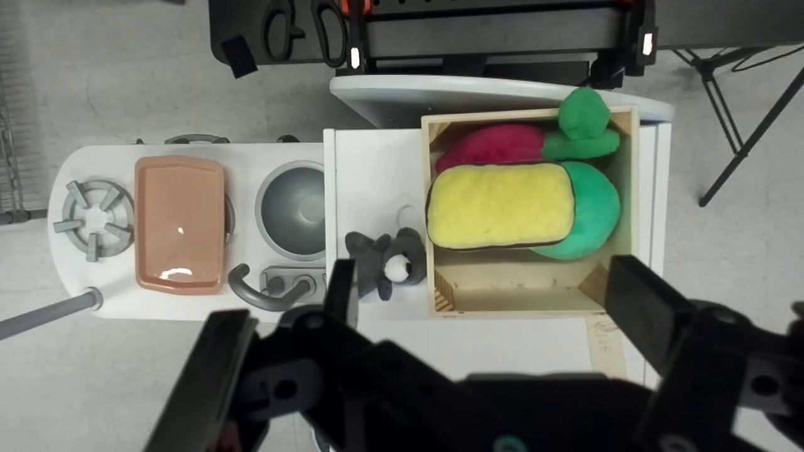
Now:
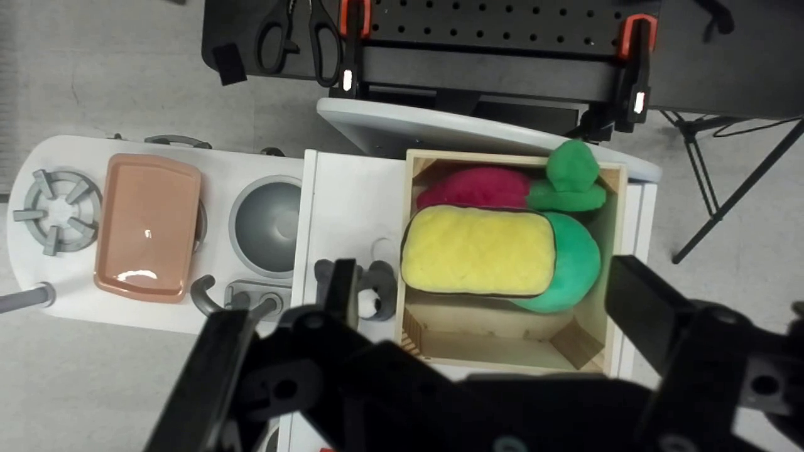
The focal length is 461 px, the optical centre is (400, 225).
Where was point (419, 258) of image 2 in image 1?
[444, 218]
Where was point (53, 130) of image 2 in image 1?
[76, 144]
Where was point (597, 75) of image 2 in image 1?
[603, 21]
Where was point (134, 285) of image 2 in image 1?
[175, 281]
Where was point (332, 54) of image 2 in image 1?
[337, 33]
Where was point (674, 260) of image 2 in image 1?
[701, 202]
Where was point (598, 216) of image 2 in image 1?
[614, 160]
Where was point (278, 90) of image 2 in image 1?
[285, 78]
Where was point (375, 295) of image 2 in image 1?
[406, 259]
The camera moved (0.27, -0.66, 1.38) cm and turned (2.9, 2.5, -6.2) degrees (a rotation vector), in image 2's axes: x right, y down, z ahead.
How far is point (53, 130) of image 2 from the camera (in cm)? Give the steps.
Match in image 1: (76, 144)
Lens distortion: small
Without the rotation = (76, 144) rotated by (-2.9, -2.5, 6.2) degrees = (58, 129)
Parallax in x = 58 − 53 = 5 px, too small to triangulate
Depth ≈ 115.7 cm
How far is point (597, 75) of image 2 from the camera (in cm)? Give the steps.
Match in image 1: (603, 21)
Lens distortion: small
Without the rotation = (603, 21) rotated by (-2.9, -2.5, 6.2) degrees = (594, 73)
Parallax in x = 594 − 597 = -3 px, too small to triangulate
Depth ≈ 44.5 cm
